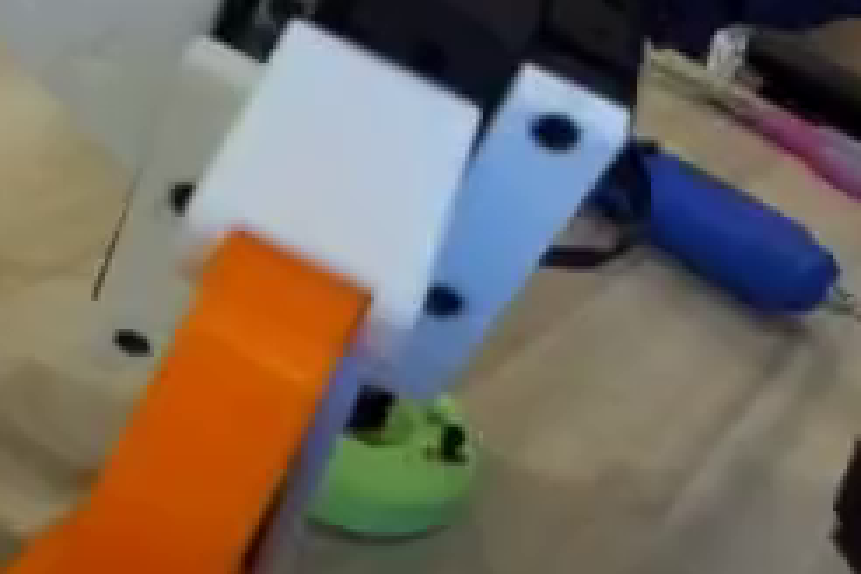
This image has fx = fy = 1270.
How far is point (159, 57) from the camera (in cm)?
24.0
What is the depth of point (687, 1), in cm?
29.6
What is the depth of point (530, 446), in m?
0.496
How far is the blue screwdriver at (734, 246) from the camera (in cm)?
61.5
